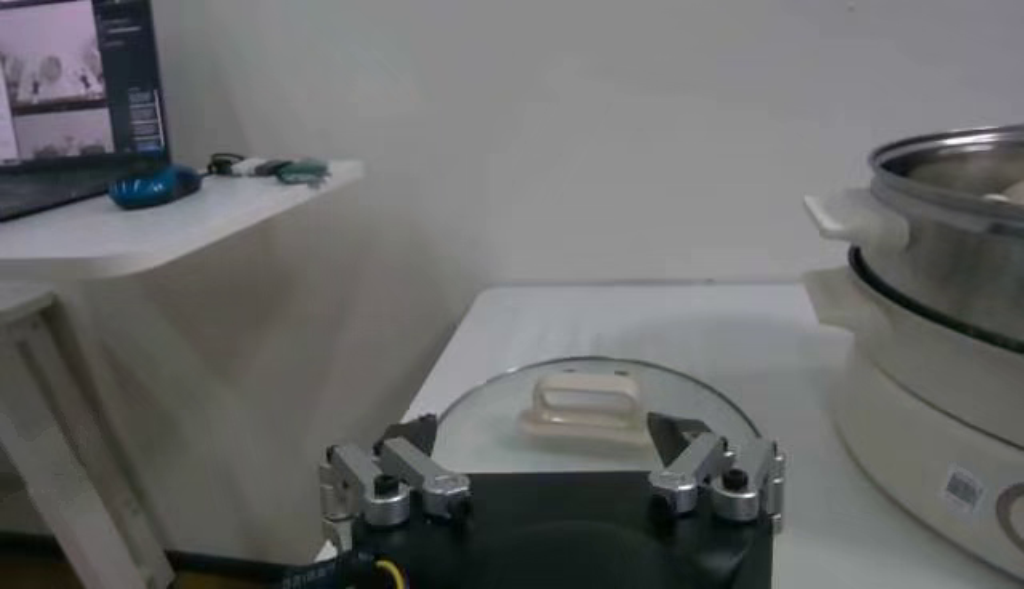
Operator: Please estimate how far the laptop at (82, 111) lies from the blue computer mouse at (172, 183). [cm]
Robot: 31.8 centimetres.
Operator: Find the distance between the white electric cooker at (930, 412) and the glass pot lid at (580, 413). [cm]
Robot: 22.8 centimetres.
